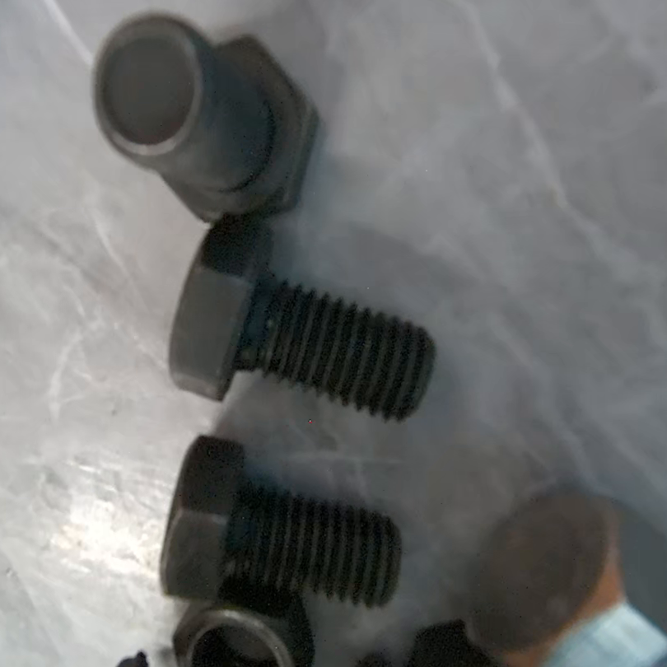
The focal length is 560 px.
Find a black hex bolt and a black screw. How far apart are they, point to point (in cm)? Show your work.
Black hex bolt: at (249, 321), depth ≈ 7.1 cm
Black screw: at (249, 534), depth ≈ 8.2 cm
Difference in the image plane ≈ 2.8 cm
Depth difference = 8.2 − 7.1 = 1.1 cm
Distance = √(difference in the image plane² + depth difference²) = √(2.8² + 1.1²) = 3.0 cm
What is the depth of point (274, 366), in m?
0.075
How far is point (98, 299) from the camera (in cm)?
9.6
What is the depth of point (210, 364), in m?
0.070
